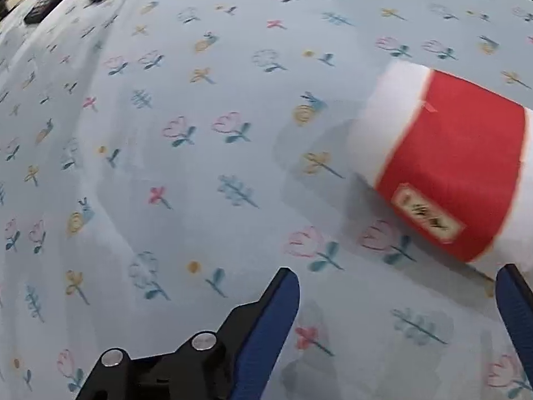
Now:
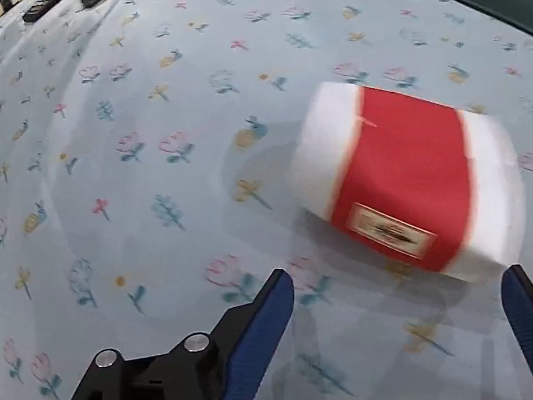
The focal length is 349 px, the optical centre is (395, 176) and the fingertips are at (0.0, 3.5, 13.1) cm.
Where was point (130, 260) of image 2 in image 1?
[202, 244]
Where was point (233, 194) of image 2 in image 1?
[303, 168]
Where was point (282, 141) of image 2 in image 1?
[343, 114]
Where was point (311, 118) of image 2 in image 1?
[377, 94]
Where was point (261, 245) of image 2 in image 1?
[340, 214]
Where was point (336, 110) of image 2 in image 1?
[402, 91]
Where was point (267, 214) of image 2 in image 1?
[341, 184]
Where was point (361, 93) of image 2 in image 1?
[429, 77]
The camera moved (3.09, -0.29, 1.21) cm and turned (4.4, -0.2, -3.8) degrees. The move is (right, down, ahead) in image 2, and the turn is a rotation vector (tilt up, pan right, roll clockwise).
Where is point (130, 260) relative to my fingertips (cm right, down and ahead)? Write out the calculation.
Same point in image 1: (202, 244)
Lens distortion: too large to triangulate
Depth by eye ≈ 11.6 cm
Right of the camera ≈ -11.5 cm
Down from the camera ≈ 3.6 cm
From the fingertips = (right, down, depth) - fingertips = (-11.5, 3.6, 11.6) - (0.0, 3.5, 13.1) = (-11.5, 0.1, -1.5) cm
Between the fingers? no
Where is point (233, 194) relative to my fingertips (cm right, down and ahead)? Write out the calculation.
Same point in image 1: (303, 168)
Lens distortion: too large to triangulate
Depth by eye ≈ 14.5 cm
Right of the camera ≈ -7.3 cm
Down from the camera ≈ 0.8 cm
From the fingertips = (right, down, depth) - fingertips = (-7.3, 0.8, 14.5) - (0.0, 3.5, 13.1) = (-7.3, -2.7, 1.4) cm
Between the fingers? no
